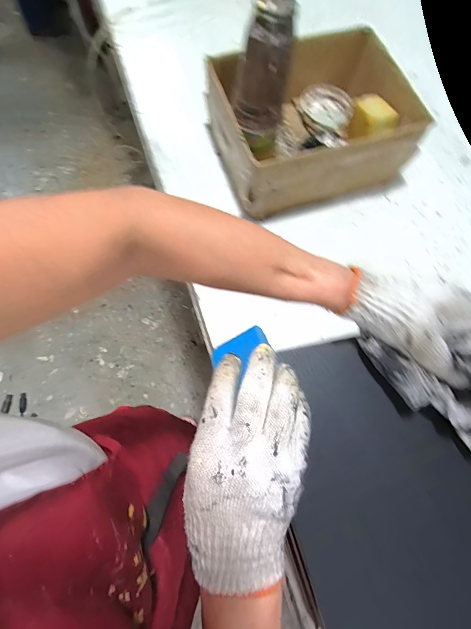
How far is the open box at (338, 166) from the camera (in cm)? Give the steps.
Opposite edges: (215, 147), (415, 91)
Physical span: about 37.5 cm
Span in the image = sqrt((415 - 215)^2 + (147 - 91)^2) = 208 px
Focal length: about 310 px
Depth = focal length * physical span / span in the image = 310 * 37.5 / 208 = 55.9 cm
